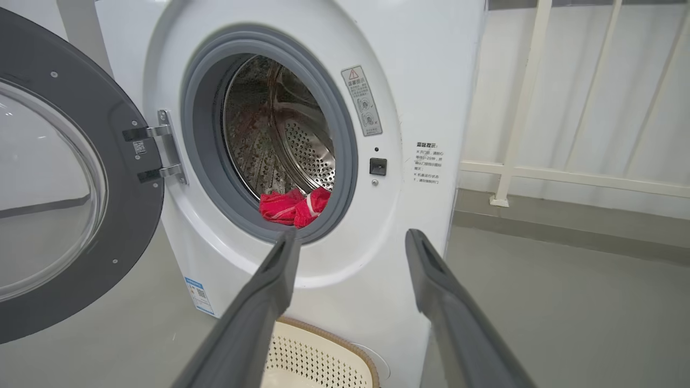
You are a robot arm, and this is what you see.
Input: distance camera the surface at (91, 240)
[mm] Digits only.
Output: 394
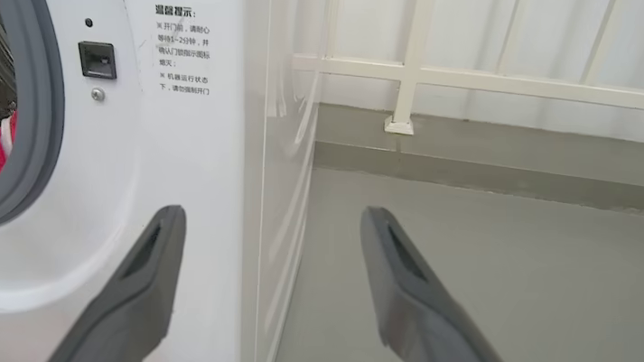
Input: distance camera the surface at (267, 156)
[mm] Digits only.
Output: 297
